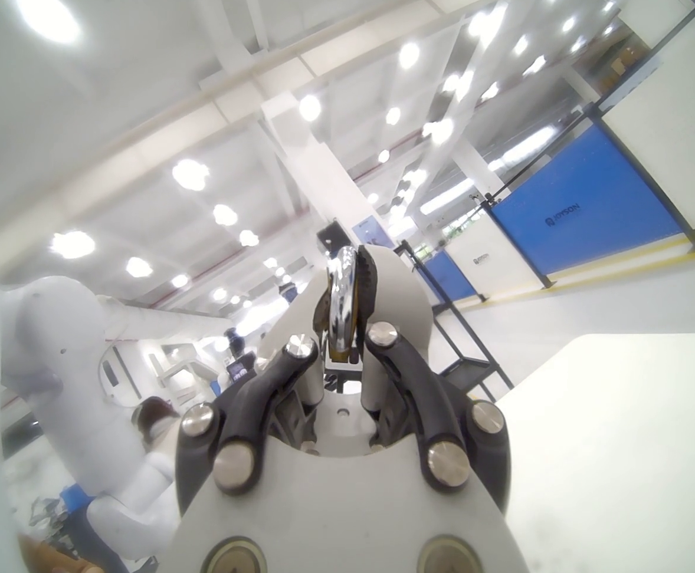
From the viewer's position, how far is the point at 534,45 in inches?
176.14

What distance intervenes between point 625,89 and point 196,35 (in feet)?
11.835

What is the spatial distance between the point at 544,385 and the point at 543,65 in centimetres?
730.1

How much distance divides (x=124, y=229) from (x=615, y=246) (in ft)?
17.997

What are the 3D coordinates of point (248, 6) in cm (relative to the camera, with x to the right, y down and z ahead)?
(-97.2, -273.6, 250.4)

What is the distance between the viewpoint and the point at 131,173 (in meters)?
2.960

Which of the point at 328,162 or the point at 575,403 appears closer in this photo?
the point at 575,403

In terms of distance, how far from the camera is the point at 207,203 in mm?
4325

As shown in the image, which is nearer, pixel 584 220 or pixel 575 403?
pixel 575 403

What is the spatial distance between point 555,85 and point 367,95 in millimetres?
4925

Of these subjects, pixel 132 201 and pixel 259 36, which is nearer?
pixel 259 36

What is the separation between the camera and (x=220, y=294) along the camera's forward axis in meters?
6.693

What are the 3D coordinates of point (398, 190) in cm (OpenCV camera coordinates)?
(117.7, -228.5, 662.7)

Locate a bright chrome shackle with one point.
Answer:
[340,303]

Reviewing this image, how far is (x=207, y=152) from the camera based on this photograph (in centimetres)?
355.8

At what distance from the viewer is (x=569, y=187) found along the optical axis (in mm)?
2117

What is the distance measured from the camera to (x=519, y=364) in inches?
78.05

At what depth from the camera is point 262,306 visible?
6.865 metres
